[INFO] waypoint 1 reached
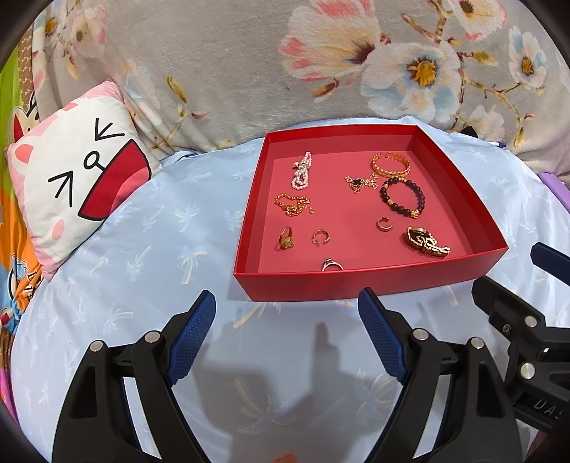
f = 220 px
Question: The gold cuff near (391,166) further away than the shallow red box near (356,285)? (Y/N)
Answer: Y

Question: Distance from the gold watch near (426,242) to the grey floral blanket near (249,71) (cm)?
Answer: 38.5 centimeters

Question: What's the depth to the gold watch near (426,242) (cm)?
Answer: 18.1 centimeters

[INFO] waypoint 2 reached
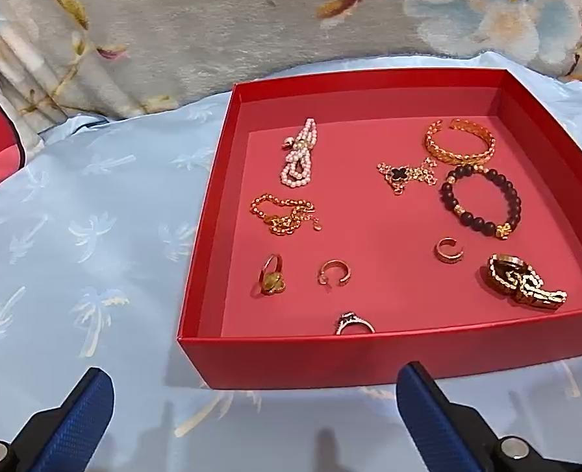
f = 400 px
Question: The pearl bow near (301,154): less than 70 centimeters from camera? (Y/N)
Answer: Y

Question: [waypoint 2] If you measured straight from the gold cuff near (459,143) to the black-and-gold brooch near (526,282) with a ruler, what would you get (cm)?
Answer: 14.9 centimeters

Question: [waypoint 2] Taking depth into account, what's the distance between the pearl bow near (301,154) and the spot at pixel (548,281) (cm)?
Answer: 19.1 centimeters

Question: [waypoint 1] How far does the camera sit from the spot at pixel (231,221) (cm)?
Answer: 26.3 centimeters

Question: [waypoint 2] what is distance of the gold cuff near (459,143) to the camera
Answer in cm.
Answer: 30.0 centimeters

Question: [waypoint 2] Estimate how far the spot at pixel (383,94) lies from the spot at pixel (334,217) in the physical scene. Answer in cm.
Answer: 13.4 centimeters

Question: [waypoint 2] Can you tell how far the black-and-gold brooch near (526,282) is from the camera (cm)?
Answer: 19.0 centimeters

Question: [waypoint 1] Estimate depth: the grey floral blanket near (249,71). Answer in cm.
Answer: 31.6 centimeters

